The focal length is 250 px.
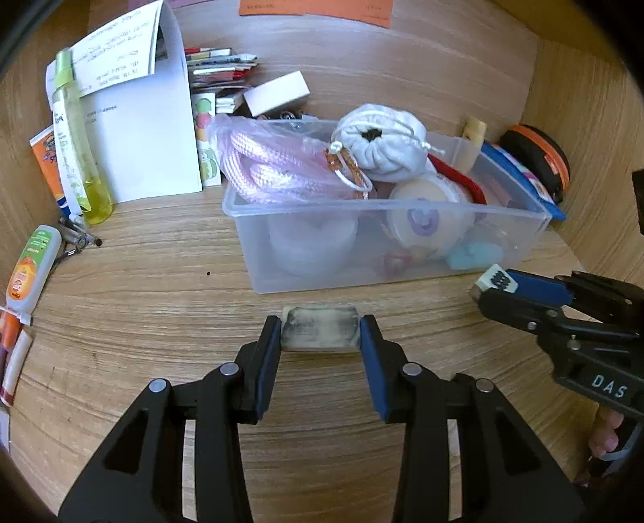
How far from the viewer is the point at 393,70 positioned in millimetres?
278

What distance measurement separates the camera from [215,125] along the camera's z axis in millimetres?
116

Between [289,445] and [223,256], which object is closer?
[289,445]

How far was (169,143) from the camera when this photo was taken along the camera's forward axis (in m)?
0.202

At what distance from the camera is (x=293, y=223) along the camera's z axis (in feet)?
0.404

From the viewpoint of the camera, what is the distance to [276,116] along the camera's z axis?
0.256 meters

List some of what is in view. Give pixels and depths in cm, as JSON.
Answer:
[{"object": "smudged pale rectangular eraser", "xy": [319, 332], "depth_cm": 11.6}, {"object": "wooden desk", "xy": [141, 305], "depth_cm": 14.6}]

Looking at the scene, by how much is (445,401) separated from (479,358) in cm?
11.5

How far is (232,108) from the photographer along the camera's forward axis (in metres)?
0.211

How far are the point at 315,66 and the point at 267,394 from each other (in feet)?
1.216

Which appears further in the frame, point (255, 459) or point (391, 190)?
point (391, 190)

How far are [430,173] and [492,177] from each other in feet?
0.394

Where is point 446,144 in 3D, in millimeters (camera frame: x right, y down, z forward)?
(155, -145, 258)

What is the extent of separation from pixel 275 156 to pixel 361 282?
4.13 inches

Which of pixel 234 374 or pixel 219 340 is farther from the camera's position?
pixel 219 340

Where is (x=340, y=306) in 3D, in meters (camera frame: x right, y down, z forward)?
(0.009, 0.024, 0.128)

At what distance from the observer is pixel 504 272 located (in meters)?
0.138

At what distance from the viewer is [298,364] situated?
0.443ft
